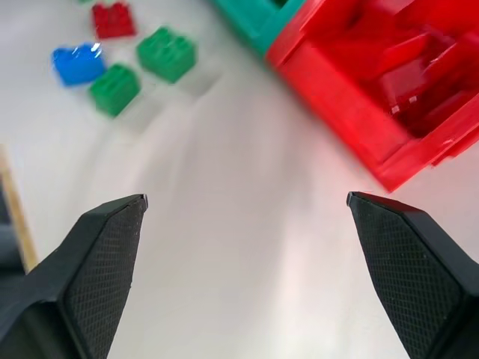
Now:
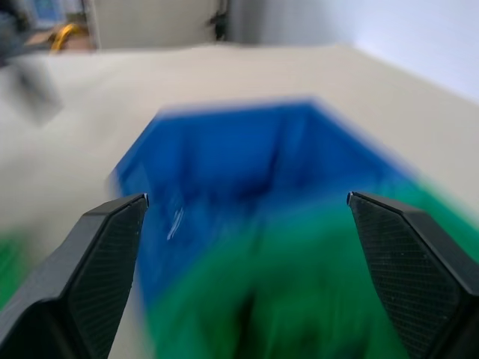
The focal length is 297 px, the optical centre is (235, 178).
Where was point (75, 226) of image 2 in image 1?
on the gripper
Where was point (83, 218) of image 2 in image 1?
on the gripper
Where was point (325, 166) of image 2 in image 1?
out of view
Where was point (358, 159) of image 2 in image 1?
out of view
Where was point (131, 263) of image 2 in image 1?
on the gripper
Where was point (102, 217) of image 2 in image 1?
on the gripper
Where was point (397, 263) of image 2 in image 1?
on the gripper
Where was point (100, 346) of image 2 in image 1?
on the gripper
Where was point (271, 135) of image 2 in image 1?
out of view
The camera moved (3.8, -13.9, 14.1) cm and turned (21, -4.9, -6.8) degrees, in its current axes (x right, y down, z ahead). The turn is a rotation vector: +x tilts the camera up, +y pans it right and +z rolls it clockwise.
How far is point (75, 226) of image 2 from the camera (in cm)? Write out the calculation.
Same point in image 1: it moves with the camera, so can't triangulate
Depth by eye: about 7.2 cm
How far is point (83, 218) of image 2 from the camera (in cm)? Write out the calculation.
Same point in image 1: it moves with the camera, so can't triangulate
Depth by eye: about 7.5 cm
